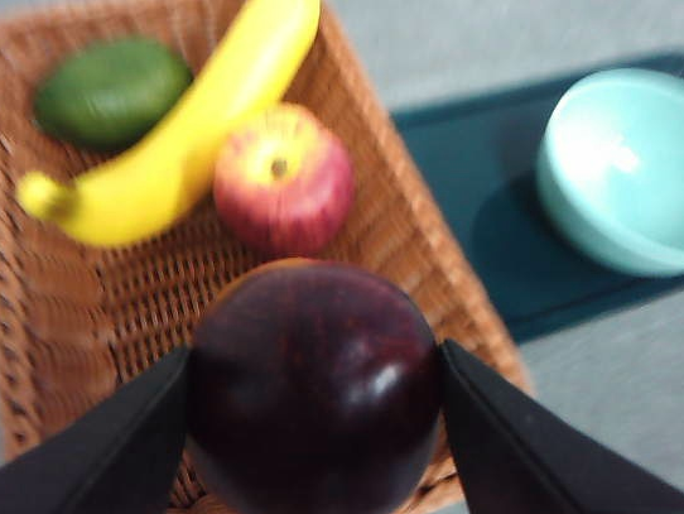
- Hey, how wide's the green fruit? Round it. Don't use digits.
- seven centimetres
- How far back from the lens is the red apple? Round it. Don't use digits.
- twenty-six centimetres
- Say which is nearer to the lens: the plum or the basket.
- the plum
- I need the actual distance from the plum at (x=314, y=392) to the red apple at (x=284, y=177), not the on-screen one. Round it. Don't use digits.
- seventeen centimetres
